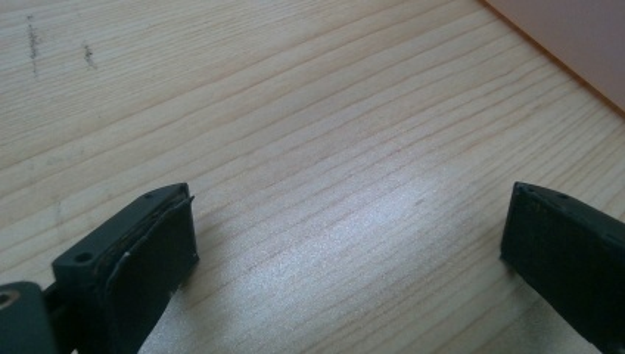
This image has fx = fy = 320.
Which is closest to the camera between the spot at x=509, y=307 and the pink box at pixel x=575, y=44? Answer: spot at x=509, y=307
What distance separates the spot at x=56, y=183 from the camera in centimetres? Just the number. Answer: 11.4
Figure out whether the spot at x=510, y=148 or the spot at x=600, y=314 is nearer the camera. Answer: spot at x=600, y=314
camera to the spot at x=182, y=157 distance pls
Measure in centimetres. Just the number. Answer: 11.9
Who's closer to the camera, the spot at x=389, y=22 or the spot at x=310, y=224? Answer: spot at x=310, y=224
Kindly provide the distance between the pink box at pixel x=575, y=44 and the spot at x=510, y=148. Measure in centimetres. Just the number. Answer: 5.1
